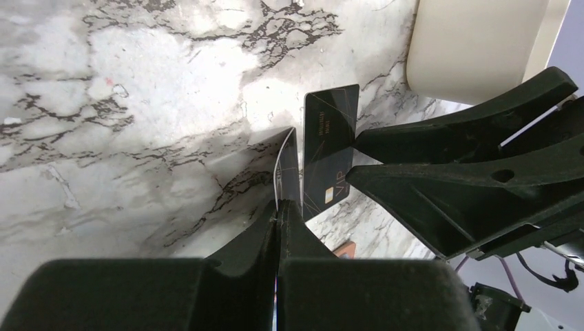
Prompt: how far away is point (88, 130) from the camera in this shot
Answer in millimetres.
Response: About 95 millimetres.

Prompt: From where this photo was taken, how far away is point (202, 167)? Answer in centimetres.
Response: I'd say 13.0 centimetres.

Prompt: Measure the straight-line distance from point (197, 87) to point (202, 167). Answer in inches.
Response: Approximately 1.3 inches.

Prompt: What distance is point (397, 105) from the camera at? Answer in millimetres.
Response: Its depth is about 248 millimetres.

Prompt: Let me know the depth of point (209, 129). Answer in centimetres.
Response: Somewhere near 12.7 centimetres.

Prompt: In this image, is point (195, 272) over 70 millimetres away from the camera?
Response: No

